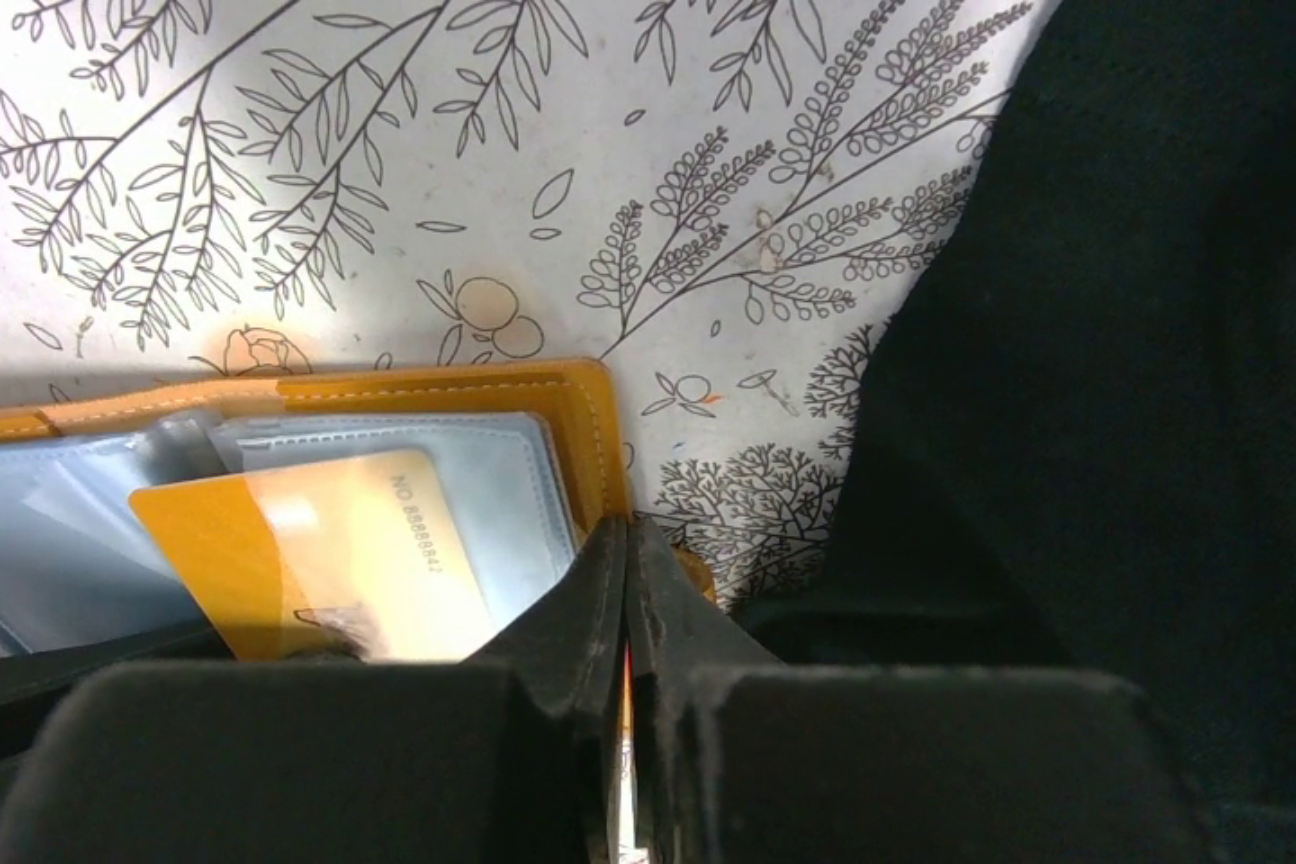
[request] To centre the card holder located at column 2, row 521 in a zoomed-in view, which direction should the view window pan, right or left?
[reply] left
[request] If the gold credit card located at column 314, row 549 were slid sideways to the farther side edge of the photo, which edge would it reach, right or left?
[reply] right
